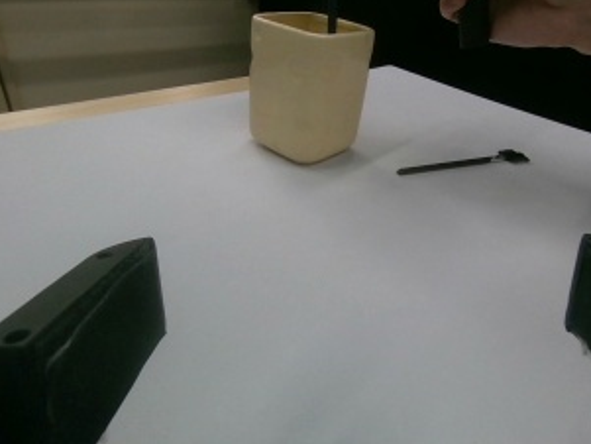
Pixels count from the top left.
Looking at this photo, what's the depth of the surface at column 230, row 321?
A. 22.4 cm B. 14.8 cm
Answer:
A
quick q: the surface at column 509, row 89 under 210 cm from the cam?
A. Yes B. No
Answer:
A
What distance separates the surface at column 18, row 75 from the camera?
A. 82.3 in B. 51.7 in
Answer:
B
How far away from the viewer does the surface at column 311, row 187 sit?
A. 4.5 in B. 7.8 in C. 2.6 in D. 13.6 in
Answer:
D
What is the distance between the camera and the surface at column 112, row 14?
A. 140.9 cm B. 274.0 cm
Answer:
A
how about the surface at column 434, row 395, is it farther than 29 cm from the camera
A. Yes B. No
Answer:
B
